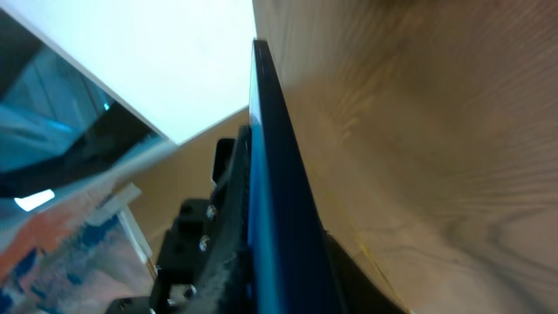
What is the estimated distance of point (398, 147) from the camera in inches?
15.11

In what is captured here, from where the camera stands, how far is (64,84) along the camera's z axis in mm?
589

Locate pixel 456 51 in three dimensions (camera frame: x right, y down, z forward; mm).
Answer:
(145, -84, 226)

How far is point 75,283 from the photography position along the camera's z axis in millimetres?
818

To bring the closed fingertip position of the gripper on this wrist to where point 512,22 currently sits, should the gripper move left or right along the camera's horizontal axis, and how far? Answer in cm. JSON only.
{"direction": "right", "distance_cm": 15.1}

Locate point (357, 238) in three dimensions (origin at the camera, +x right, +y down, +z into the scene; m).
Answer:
(0.255, 0.262, 0.890)

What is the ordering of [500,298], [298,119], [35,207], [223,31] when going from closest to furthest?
[500,298]
[223,31]
[298,119]
[35,207]

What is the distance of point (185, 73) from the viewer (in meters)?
0.68

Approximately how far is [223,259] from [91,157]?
95.5 centimetres

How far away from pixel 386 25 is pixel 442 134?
12.5 centimetres

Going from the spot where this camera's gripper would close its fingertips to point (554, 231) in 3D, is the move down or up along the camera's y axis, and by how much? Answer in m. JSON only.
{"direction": "down", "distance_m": 0.029}

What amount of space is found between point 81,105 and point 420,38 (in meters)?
0.72

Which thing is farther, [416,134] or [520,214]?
[416,134]

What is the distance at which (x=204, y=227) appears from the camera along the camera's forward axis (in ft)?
0.54

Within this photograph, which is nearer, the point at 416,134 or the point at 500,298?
the point at 416,134

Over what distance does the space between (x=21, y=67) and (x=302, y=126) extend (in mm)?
598

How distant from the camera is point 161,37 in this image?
55.7 centimetres

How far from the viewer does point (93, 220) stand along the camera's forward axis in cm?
89.4

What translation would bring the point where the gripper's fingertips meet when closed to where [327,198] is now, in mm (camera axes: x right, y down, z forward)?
(169, 107, 841)

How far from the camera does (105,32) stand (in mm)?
488

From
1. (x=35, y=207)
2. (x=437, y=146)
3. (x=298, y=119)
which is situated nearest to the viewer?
(x=437, y=146)

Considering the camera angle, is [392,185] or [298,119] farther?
[298,119]

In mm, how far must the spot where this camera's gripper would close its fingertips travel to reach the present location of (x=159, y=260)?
95

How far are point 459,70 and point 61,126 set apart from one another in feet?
2.69

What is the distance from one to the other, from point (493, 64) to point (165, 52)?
0.57 m

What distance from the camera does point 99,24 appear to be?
0.47 m

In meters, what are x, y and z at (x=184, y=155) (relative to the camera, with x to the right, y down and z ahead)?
(-0.316, 0.000, 0.973)
